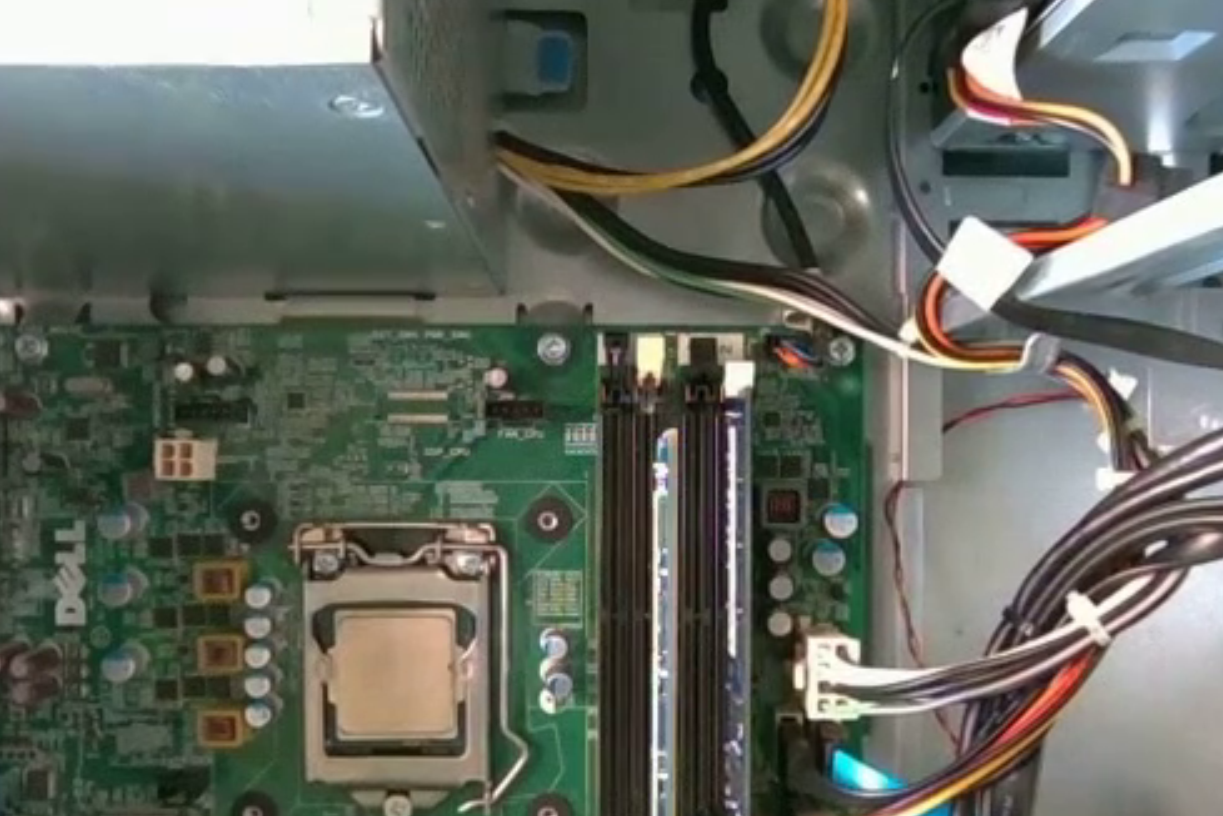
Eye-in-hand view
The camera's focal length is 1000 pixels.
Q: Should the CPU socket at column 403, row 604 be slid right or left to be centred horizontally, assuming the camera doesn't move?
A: right
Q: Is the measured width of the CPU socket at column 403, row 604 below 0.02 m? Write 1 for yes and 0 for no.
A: 0
